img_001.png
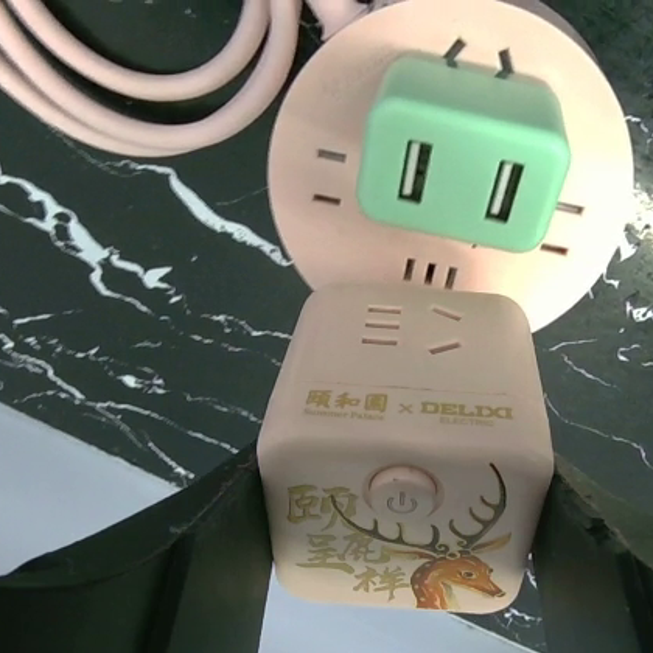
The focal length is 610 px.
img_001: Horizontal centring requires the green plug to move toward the left.
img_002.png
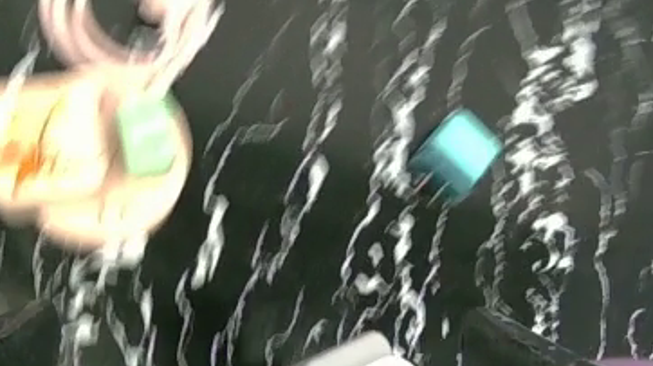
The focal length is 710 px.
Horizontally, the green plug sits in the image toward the left.
